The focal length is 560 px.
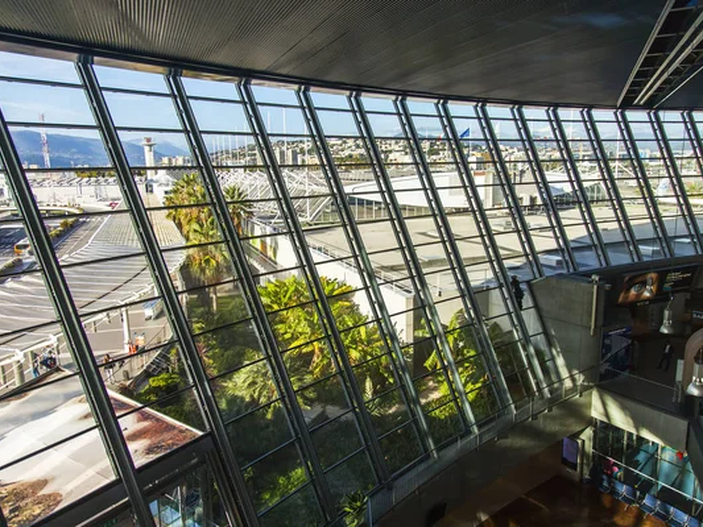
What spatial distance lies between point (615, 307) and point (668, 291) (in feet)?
7.30

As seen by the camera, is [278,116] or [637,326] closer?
[278,116]

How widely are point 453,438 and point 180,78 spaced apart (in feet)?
30.2

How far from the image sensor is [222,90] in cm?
1123

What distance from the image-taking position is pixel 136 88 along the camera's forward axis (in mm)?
9827

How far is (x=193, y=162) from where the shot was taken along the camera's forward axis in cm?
1040

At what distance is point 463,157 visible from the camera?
1576cm

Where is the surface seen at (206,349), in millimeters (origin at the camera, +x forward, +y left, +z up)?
(16323, 4238, -2524)

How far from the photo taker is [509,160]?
1722cm

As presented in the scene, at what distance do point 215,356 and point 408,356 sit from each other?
5517mm

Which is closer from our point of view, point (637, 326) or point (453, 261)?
point (453, 261)

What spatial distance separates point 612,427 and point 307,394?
887 cm

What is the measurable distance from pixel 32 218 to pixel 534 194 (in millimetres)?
14382

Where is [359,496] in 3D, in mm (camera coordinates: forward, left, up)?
(9562, -137, -3991)

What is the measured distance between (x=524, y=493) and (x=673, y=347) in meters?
7.36

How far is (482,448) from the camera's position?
40.1 ft

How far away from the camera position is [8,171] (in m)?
7.69

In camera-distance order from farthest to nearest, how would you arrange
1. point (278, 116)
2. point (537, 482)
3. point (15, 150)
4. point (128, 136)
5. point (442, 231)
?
point (537, 482) > point (442, 231) > point (278, 116) > point (128, 136) > point (15, 150)

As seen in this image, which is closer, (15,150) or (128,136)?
(15,150)

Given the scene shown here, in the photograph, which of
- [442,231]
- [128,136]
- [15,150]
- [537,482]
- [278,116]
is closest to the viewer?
[15,150]

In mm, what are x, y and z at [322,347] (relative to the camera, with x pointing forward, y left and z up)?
(16662, 865, -2501)

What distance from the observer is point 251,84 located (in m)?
11.6

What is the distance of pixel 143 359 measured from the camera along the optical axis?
11706mm
